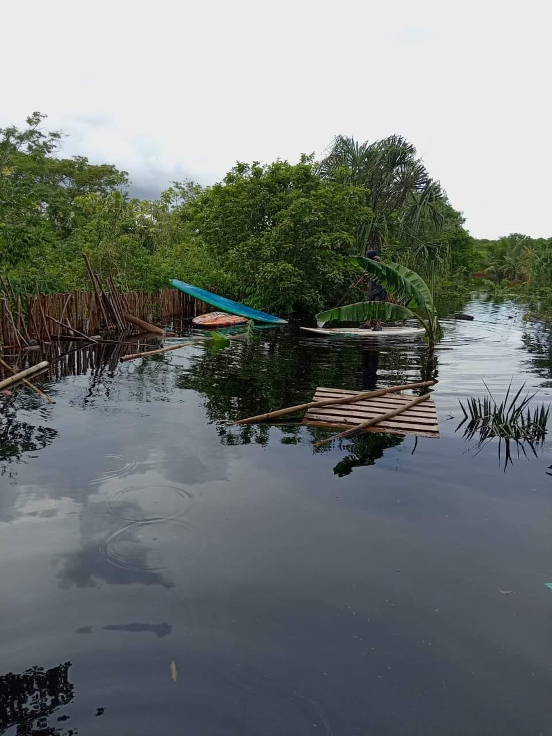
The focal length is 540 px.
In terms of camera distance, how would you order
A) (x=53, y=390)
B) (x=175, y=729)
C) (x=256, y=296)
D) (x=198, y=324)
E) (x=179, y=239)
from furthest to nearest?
1. (x=179, y=239)
2. (x=256, y=296)
3. (x=198, y=324)
4. (x=53, y=390)
5. (x=175, y=729)

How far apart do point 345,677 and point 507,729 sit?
826mm

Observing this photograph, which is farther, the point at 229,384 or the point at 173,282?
the point at 173,282

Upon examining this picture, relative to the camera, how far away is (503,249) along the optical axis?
60875mm

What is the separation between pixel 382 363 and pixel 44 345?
25.4ft

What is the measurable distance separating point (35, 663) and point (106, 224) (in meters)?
19.0

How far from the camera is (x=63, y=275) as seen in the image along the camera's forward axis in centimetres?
1739

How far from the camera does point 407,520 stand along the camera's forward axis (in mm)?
4734

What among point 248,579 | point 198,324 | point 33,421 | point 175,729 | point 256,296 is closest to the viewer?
point 175,729

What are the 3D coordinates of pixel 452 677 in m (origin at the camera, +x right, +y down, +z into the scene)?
(0.98, 1.72, 2.99)

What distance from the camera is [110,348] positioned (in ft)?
42.6

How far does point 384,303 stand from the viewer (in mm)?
11922

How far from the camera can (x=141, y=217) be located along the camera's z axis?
2905 cm

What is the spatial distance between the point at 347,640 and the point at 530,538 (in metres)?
2.11

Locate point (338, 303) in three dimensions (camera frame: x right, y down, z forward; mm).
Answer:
(2414, -2503, 20812)

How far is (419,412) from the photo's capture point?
24.8ft

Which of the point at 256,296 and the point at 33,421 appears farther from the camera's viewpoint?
the point at 256,296

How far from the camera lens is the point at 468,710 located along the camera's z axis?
279 cm

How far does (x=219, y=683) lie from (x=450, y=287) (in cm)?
4813

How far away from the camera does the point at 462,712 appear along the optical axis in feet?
9.11

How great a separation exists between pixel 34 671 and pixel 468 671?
95.7 inches

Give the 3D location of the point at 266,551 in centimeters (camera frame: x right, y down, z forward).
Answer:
(-7, 143, 419)

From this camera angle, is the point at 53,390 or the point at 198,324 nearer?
the point at 53,390
